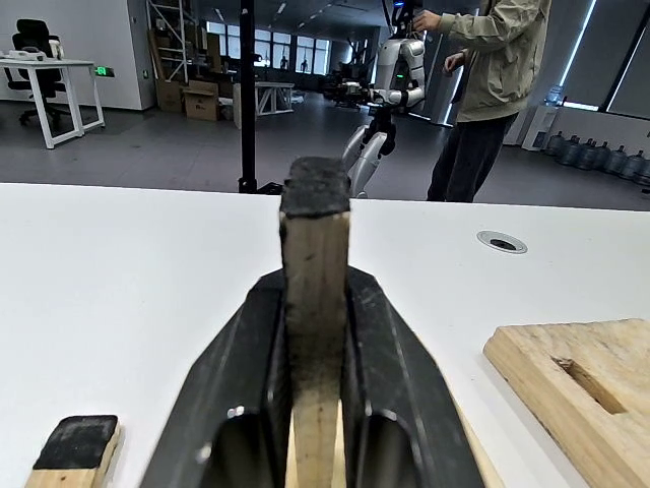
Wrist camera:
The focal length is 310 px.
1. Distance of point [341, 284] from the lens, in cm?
About 6.1 cm.
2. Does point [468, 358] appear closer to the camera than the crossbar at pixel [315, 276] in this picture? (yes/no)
No.
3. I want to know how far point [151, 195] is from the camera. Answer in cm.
About 31.3 cm.
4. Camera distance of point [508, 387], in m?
About 0.179 m.
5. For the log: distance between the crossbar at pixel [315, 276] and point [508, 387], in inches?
About 6.9 in.
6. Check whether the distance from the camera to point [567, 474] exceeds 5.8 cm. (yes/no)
Yes.
